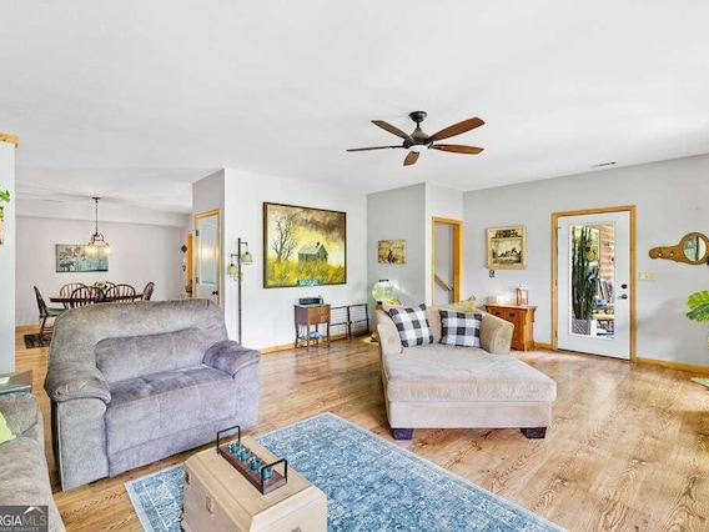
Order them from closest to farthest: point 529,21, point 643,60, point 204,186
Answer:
point 529,21 < point 643,60 < point 204,186

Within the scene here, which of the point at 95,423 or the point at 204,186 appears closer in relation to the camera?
the point at 95,423

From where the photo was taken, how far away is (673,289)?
14.6ft

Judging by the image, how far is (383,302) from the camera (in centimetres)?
606

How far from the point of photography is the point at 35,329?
304 inches

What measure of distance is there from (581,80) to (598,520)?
2.74 meters

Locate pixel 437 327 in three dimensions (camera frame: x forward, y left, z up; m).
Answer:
(3.79, -0.86, -0.64)

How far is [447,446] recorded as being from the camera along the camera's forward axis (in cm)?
267

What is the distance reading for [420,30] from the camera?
205 centimetres

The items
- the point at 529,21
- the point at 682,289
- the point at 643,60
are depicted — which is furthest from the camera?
the point at 682,289

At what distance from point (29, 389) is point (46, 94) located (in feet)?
7.06

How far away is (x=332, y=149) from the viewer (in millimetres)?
4192

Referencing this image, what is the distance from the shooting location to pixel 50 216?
7.87m

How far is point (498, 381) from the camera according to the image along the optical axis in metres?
2.69

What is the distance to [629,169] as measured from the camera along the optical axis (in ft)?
15.7

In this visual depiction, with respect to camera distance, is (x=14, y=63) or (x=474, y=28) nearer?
(x=474, y=28)

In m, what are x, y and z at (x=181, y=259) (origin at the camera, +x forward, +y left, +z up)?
(10.07, 4.58, 0.18)

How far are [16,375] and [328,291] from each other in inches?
165

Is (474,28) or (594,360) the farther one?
(594,360)

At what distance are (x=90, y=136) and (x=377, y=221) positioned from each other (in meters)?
4.21

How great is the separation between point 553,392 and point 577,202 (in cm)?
364

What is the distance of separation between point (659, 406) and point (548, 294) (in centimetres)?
236

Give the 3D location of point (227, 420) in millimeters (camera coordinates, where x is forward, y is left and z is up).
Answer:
(2806, 940, -1149)
